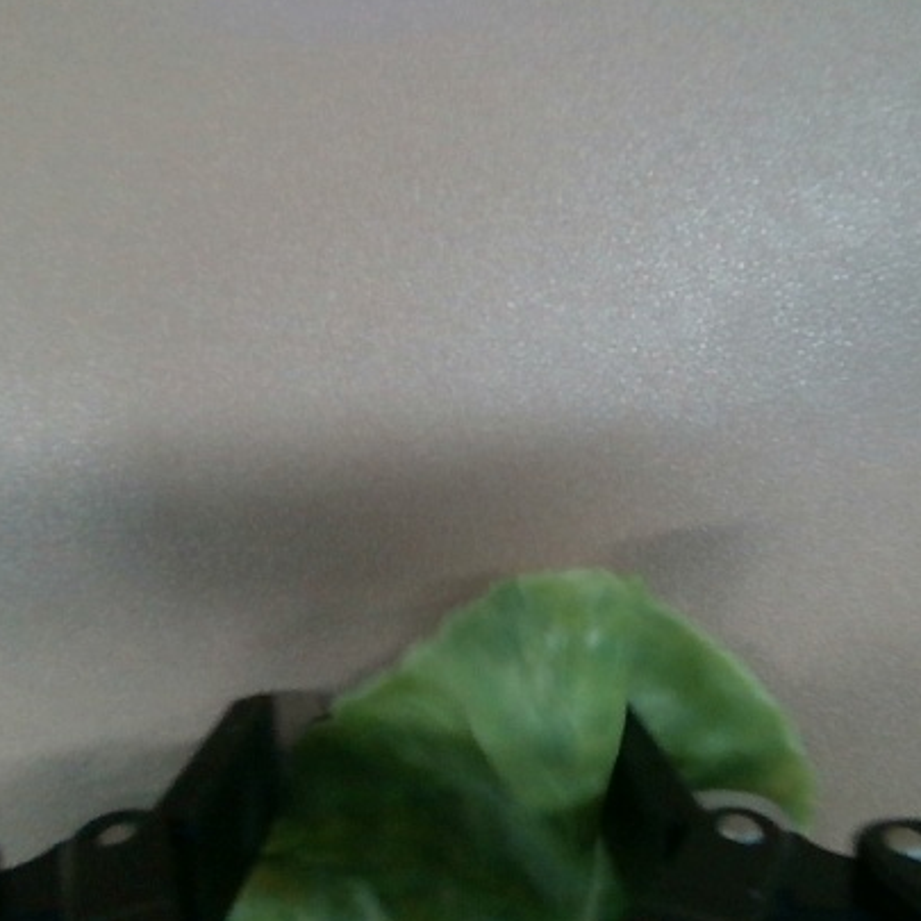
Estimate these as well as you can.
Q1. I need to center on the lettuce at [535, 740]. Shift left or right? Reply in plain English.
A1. My answer: right.

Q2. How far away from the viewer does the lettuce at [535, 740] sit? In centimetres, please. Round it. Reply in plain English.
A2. It's about 13 cm away.

